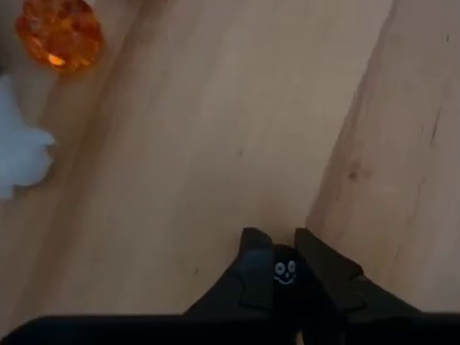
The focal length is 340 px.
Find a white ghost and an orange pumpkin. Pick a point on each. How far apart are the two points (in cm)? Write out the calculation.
White ghost: at (15, 146), depth ≈ 9.3 cm
Orange pumpkin: at (58, 29), depth ≈ 9.6 cm
Gap across the image ≈ 3.6 cm
Depth gap = 9.6 - 9.3 = 0.3 cm
Straight-line distance = sqrt(gap across the image^2 + depth gap^2) = sqrt(3.6^2 + 0.3^2) = 3.6 cm
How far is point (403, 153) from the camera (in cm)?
11.0
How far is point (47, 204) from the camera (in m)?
0.097
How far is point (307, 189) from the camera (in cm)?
10.6
